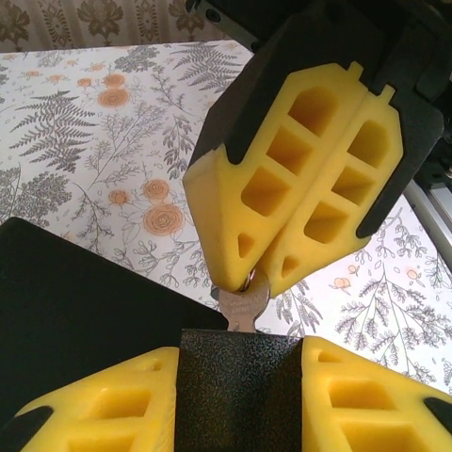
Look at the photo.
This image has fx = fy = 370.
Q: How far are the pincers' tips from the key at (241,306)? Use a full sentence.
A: Measured from the fingertips, the key at (241,306) is 1.4cm away.
